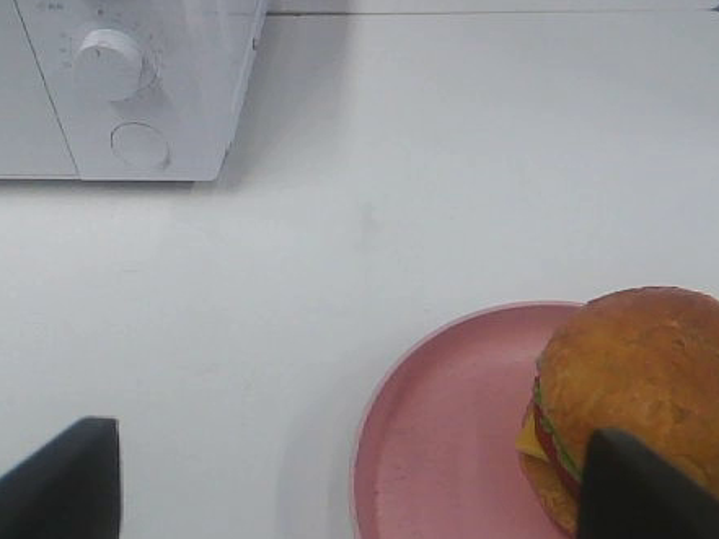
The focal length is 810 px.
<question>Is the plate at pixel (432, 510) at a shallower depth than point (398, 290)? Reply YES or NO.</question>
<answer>YES</answer>
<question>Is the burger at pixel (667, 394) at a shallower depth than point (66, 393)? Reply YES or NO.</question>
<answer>YES</answer>
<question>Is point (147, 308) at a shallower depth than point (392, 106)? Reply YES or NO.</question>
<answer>YES</answer>
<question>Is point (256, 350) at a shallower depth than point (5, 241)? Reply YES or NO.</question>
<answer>YES</answer>
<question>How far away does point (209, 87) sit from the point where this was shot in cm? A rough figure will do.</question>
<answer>49cm</answer>
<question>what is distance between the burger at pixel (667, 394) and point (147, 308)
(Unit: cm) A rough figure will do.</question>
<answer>30cm</answer>
